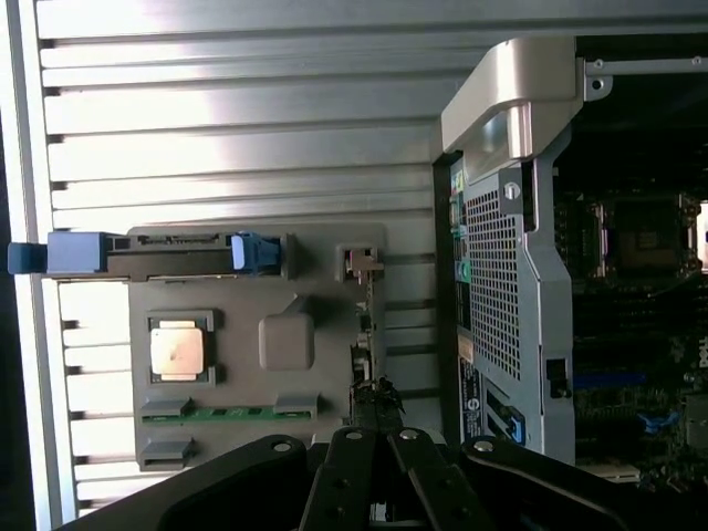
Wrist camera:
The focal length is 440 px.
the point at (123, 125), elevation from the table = 0.0cm.
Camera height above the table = 37.9cm.
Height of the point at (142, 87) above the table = 0.0cm.
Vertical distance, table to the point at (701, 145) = 2.0cm.
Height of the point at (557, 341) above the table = 16.7cm.
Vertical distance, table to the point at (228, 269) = 15.5cm.
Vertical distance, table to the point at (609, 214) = 1.8cm.
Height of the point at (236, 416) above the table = 3.0cm.
